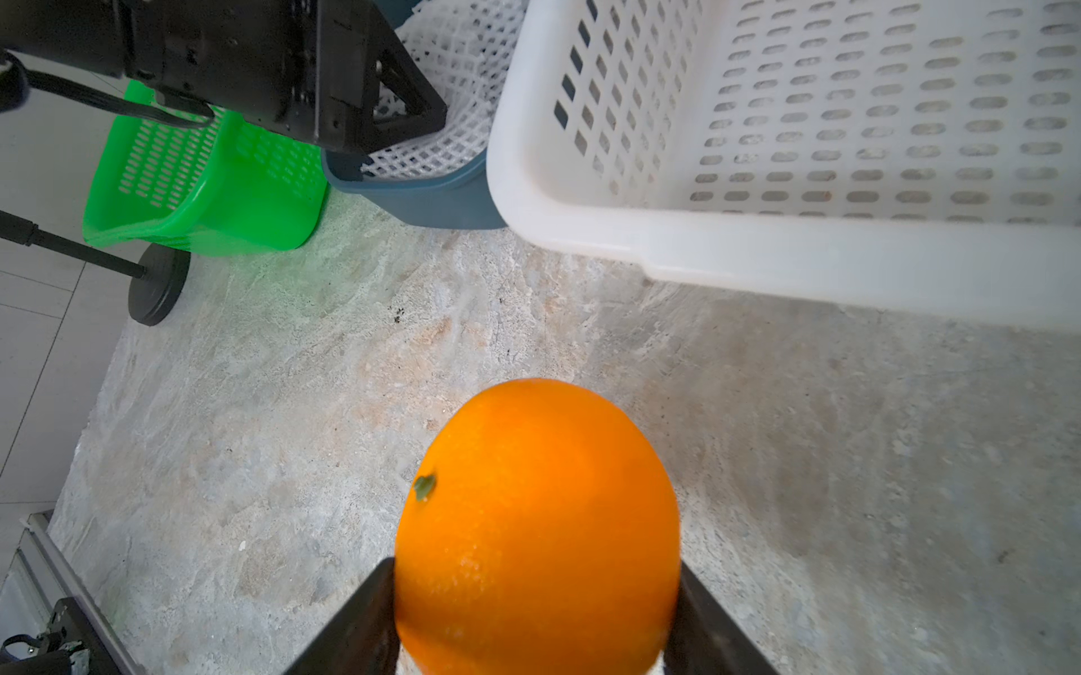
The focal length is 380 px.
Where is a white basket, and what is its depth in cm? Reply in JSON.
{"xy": [692, 122], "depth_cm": 20.2}
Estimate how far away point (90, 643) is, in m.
0.363
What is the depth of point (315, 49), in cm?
19.1
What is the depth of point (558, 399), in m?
0.087
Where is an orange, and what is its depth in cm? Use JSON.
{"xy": [538, 542], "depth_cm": 7.2}
